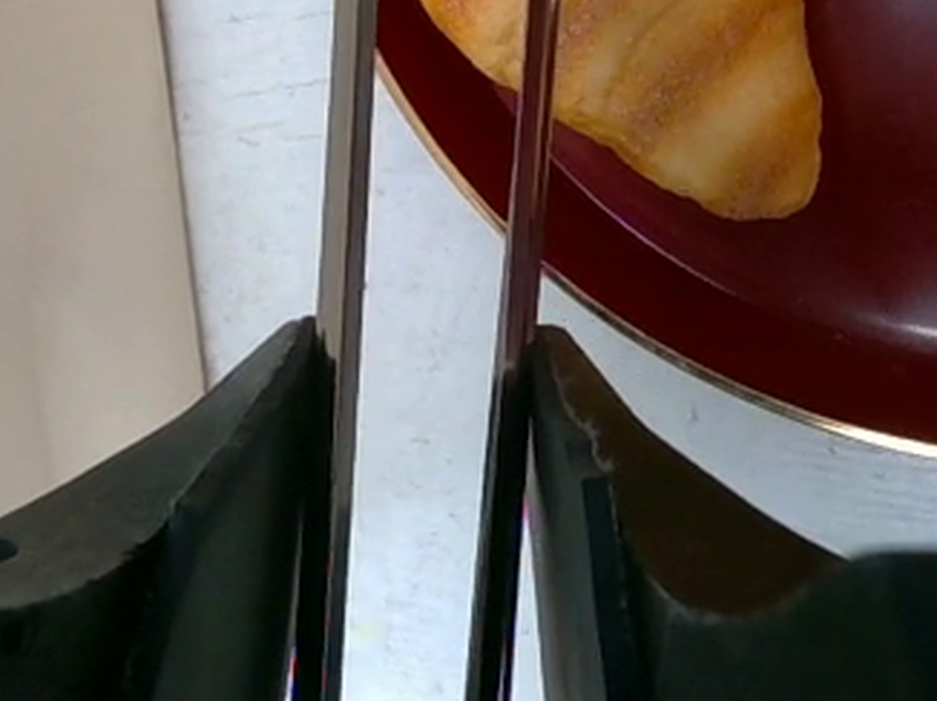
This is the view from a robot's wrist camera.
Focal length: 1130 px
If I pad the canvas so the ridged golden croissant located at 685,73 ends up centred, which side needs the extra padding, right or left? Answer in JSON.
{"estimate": "right"}

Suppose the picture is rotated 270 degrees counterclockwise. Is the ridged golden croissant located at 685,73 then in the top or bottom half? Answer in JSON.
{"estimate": "bottom"}

